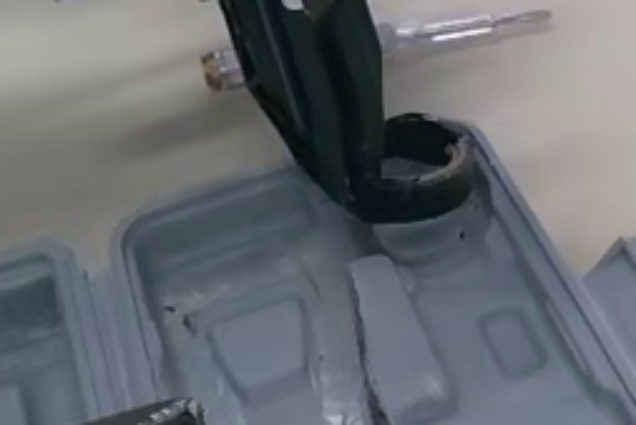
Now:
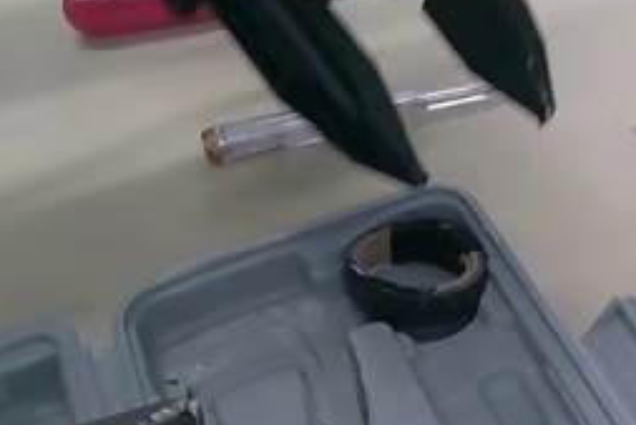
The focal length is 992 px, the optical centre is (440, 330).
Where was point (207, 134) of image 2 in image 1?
[207, 59]
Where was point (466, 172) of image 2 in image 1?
[472, 105]
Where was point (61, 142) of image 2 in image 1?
[61, 61]
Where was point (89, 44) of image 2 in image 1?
out of view
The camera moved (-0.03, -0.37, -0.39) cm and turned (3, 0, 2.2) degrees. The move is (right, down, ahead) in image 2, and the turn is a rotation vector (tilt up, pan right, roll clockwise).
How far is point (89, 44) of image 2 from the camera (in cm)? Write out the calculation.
Same point in image 1: out of view, so can't triangulate
Estimated depth ≈ 43.6 cm
